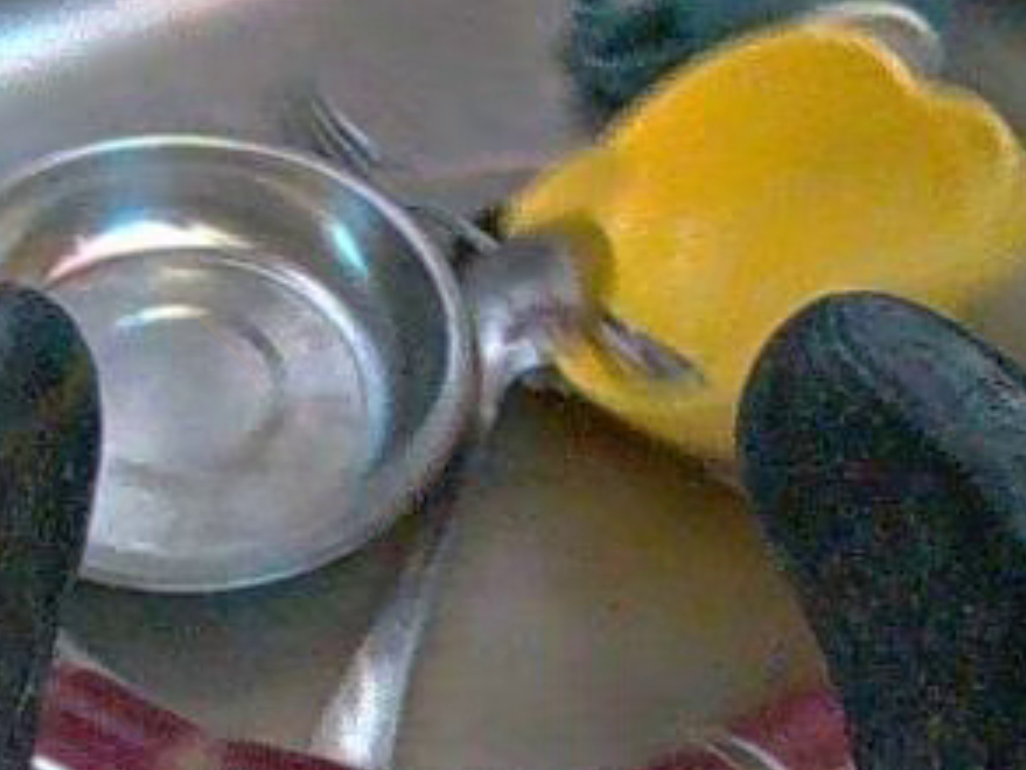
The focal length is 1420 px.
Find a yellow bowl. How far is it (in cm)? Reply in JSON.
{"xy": [789, 173], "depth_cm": 34.8}
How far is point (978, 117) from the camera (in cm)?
32.3
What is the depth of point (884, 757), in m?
0.084
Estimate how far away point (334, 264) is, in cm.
38.3
